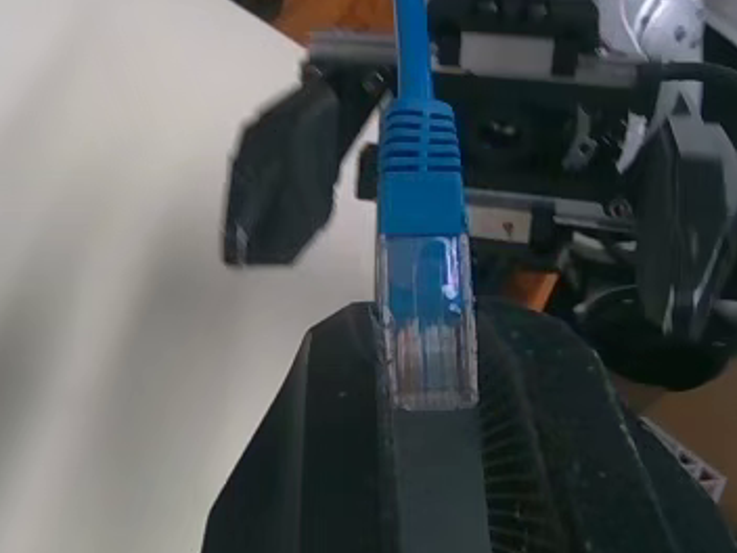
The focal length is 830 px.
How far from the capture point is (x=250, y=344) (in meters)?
0.338

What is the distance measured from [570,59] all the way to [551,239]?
43 millimetres

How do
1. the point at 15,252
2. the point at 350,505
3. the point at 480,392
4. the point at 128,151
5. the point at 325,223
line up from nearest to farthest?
the point at 350,505 < the point at 480,392 < the point at 325,223 < the point at 15,252 < the point at 128,151

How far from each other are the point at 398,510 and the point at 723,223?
0.342ft

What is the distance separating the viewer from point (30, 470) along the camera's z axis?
0.789 ft

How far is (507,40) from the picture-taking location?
186 mm

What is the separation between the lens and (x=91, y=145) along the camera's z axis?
0.365 meters

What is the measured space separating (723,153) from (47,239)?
24.1 centimetres

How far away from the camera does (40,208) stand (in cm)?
31.8

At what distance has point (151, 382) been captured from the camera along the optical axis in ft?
0.962

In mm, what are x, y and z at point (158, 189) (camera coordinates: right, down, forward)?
(-95, -40, 373)

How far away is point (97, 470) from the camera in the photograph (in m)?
0.255

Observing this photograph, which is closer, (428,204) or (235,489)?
(235,489)

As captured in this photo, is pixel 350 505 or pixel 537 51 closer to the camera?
pixel 350 505

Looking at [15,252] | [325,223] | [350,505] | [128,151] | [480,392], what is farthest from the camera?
[128,151]

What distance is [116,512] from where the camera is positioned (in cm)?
24.9

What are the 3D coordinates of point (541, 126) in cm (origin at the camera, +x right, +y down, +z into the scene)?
(4.0, -3.5, 19.2)

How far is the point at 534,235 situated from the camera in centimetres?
20.1

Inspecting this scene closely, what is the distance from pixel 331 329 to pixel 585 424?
29mm

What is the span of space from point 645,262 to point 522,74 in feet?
0.181

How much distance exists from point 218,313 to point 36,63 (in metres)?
0.155

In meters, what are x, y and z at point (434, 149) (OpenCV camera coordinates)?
(0.008, -0.016, 0.104)

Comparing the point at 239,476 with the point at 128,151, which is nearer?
the point at 239,476
